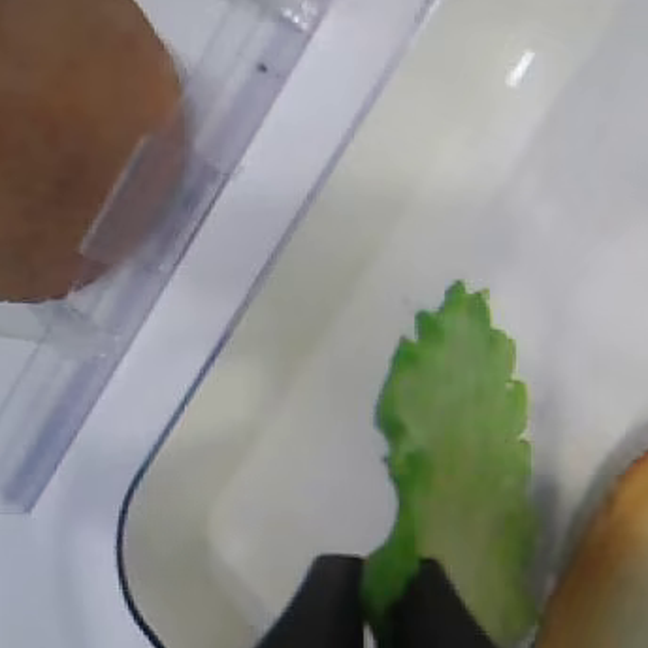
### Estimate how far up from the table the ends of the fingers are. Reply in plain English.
I'd estimate 10.0 centimeters.

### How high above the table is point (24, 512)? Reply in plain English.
It's 0.0 centimeters up.

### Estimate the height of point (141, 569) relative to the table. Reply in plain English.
Its height is 2.0 centimeters.

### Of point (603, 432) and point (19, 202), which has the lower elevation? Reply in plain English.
Point (603, 432) is lower.

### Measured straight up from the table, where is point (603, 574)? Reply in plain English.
Its height is 1.9 centimeters.

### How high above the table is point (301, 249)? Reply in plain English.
It's 2.0 centimeters up.

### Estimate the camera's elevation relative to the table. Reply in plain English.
The camera is at 20.6 centimeters.

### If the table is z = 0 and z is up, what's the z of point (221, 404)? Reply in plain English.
Its height is 1.6 centimeters.

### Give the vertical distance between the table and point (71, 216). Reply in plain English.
Its height is 3.3 centimeters.

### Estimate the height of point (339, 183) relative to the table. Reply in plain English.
It's 2.1 centimeters up.

